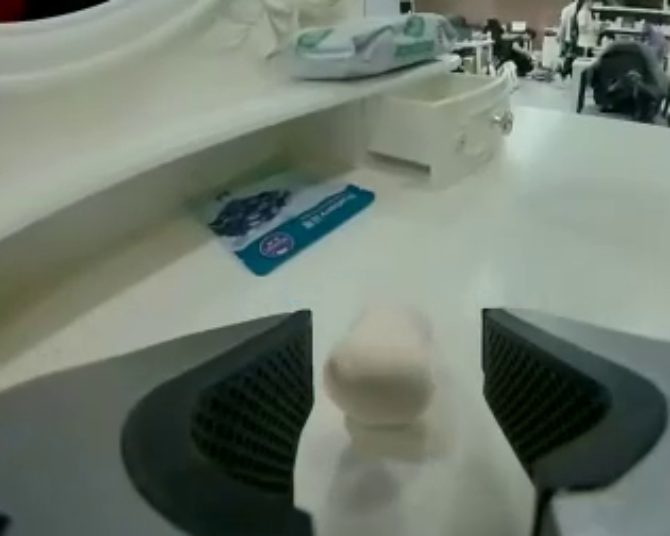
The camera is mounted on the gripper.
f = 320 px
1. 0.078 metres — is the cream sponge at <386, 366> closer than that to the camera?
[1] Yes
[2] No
2
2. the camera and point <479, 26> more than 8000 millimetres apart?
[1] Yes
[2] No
2
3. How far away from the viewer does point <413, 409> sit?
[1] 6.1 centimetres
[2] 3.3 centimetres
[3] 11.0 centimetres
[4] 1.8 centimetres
3
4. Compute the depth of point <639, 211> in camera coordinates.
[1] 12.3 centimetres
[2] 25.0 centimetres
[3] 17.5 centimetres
3
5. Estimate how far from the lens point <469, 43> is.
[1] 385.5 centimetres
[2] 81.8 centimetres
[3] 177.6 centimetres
1
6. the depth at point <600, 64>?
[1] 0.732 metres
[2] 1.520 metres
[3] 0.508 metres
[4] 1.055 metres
4
